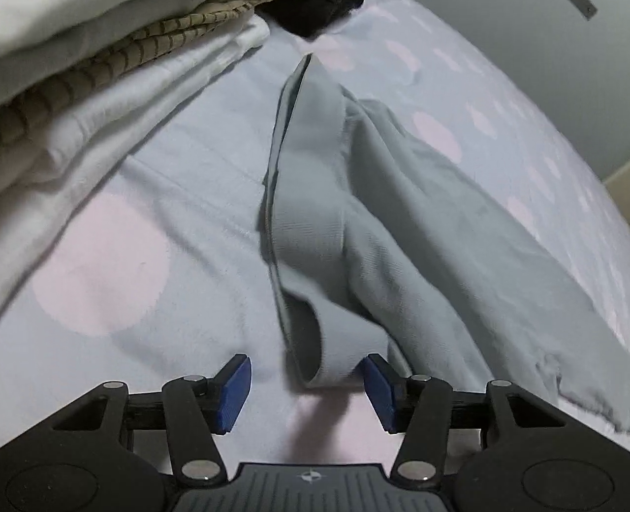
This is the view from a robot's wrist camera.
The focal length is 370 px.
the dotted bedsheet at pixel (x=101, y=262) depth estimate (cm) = 15
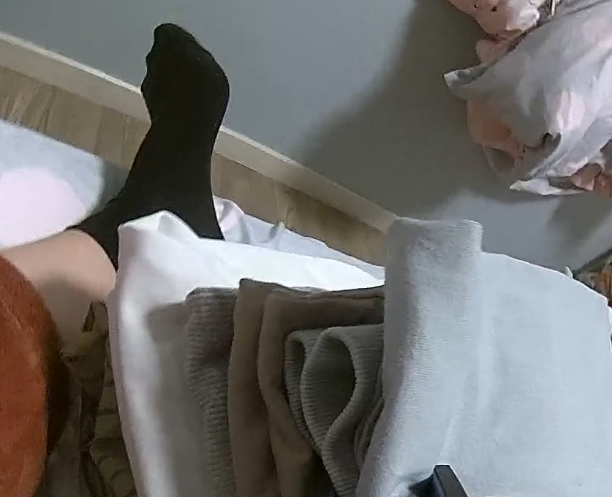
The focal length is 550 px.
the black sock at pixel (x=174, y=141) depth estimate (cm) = 36
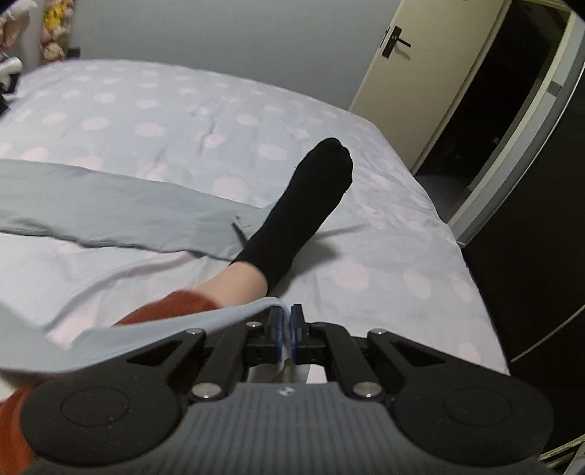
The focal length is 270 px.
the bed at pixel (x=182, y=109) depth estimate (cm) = 64
